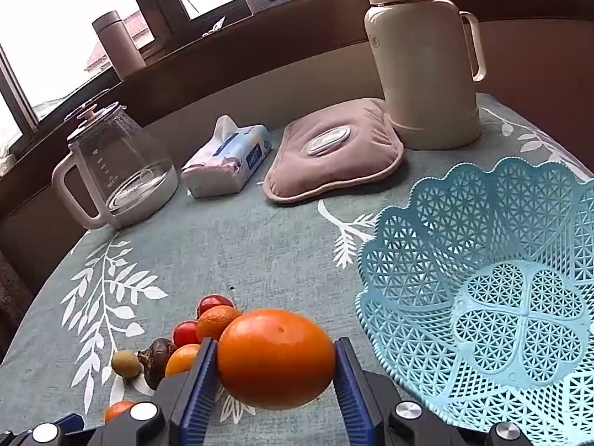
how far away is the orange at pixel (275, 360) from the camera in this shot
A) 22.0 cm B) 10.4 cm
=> B
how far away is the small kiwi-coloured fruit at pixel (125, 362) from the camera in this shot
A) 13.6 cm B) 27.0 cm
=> B
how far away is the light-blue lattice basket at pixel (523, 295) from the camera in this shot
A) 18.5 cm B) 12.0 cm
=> A
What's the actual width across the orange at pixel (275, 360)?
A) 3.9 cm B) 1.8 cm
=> A
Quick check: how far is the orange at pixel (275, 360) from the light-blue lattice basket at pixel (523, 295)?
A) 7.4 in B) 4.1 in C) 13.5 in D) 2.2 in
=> A
